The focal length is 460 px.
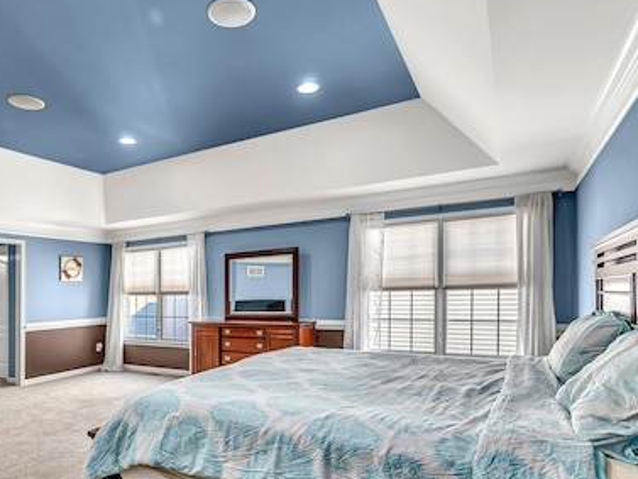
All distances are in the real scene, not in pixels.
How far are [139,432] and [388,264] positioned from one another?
12.9 feet

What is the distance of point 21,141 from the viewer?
448 cm

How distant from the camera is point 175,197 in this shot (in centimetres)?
571

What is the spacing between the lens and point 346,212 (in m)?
5.67

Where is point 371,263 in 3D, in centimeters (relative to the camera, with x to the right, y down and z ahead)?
(56, 29, 546)

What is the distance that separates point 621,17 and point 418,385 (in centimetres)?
179

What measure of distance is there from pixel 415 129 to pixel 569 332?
231cm

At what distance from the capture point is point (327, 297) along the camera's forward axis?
580 cm

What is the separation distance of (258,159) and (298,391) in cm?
339

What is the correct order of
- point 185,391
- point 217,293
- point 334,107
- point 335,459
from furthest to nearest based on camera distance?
point 217,293
point 334,107
point 185,391
point 335,459

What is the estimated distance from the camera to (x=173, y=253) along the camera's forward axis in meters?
6.94

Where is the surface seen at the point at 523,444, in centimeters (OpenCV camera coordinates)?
(61, 64, 150)

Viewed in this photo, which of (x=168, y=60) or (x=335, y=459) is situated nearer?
(x=335, y=459)

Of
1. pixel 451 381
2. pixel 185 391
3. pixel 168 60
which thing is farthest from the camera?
pixel 168 60

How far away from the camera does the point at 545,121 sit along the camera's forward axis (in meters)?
3.42

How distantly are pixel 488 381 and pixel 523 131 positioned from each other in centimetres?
189

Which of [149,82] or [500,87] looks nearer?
[500,87]

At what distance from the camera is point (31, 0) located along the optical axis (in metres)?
2.38

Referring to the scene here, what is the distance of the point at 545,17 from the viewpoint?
2.13m

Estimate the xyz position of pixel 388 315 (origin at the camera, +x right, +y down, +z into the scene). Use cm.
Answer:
(75, 90, 544)

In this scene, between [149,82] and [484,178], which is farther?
[484,178]

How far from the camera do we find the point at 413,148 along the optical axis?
4.56 metres

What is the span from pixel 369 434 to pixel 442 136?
3.31 m
